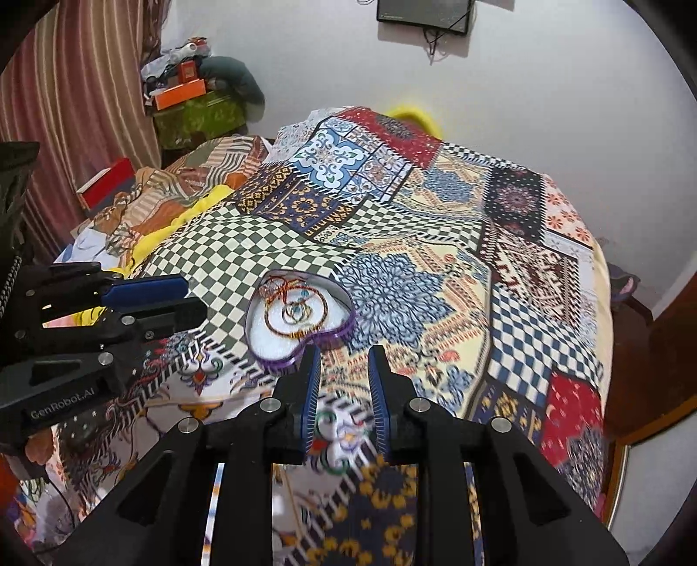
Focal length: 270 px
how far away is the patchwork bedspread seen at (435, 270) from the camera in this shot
roughly 29.8 cm
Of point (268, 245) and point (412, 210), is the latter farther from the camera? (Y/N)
Y
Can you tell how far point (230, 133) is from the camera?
roughly 140.4 cm
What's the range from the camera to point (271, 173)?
roughly 47.4 cm
